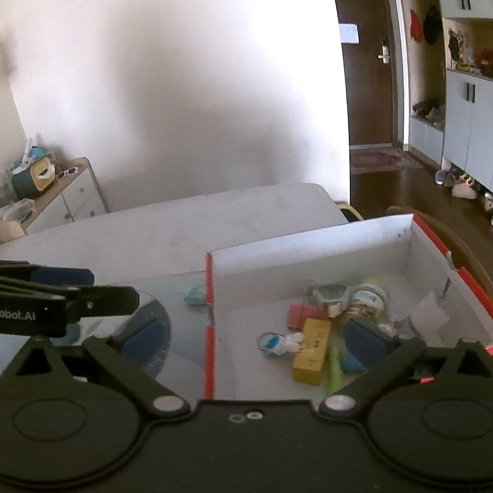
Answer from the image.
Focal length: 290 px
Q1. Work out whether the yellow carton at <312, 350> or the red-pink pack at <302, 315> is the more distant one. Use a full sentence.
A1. Given the yellow carton at <312, 350> and the red-pink pack at <302, 315>, the farther one from the lens is the red-pink pack.

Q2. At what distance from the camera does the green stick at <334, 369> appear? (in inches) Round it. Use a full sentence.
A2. The green stick at <334, 369> appears at a camera distance of 12 in.

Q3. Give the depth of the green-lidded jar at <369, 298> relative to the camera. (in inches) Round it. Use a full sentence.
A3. The distance from the camera to the green-lidded jar at <369, 298> comes out to 13 in.

